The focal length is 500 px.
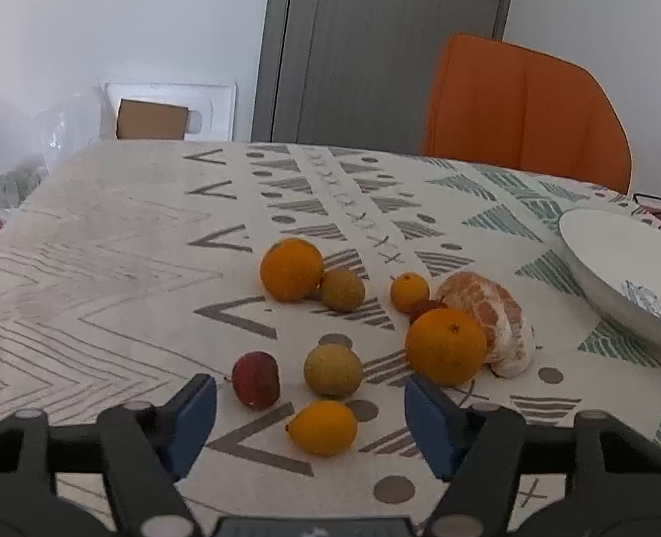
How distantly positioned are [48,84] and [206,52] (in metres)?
0.574

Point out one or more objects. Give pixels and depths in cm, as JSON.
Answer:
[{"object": "tangerine", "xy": [408, 291], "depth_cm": 29.9}, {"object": "peeled citrus", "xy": [491, 314], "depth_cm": 26.8}, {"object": "red fruit", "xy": [255, 380], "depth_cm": 21.4}, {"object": "small orange", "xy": [322, 426], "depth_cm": 20.0}, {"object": "patterned tablecloth", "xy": [105, 275], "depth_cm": 28.2}]

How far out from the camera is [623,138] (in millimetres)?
846

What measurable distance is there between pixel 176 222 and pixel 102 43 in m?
1.440

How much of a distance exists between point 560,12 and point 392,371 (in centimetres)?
157.8

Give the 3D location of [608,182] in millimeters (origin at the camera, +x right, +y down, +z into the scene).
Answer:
(544, -166, 850)

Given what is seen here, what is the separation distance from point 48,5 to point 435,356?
171.6 centimetres

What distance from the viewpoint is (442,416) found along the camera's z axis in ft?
0.357

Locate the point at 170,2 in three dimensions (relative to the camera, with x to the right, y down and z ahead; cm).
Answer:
(-51.9, -87.8, 140.4)

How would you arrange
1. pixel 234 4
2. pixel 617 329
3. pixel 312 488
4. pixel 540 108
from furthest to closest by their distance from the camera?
pixel 234 4 → pixel 540 108 → pixel 617 329 → pixel 312 488

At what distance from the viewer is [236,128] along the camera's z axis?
5.551 ft

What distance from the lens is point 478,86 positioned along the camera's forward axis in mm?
790

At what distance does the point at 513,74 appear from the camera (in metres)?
0.834

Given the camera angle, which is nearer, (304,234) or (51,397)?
(51,397)

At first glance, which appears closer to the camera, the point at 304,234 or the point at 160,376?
the point at 160,376

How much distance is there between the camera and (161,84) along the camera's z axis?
5.058 feet

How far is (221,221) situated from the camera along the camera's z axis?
365 millimetres

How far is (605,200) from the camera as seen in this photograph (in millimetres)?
588
